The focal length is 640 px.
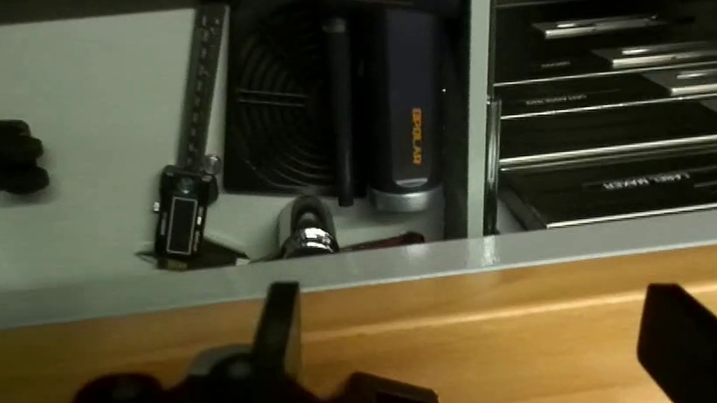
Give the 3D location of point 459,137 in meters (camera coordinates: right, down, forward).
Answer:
(0.058, -0.037, 0.370)

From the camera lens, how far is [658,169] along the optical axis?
0.427 meters

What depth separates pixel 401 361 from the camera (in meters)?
0.306

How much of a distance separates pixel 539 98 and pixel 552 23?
329 millimetres

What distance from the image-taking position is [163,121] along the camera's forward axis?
39.6 cm

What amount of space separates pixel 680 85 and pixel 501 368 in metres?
0.385

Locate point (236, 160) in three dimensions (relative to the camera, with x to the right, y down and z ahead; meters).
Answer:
(-0.077, -0.026, 0.405)

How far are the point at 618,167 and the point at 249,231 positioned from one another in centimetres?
25.4

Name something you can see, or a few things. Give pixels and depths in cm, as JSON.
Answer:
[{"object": "digital caliper", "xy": [181, 214], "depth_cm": 40.9}]

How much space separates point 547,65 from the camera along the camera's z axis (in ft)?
2.211

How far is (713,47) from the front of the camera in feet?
2.247

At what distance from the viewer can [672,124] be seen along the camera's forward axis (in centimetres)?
49.6

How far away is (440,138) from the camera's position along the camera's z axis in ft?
1.219

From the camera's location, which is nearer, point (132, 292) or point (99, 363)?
point (99, 363)

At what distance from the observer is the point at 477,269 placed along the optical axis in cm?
33.5

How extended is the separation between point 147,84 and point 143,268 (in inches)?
5.11

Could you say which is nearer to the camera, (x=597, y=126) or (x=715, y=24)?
(x=597, y=126)

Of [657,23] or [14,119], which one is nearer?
[14,119]
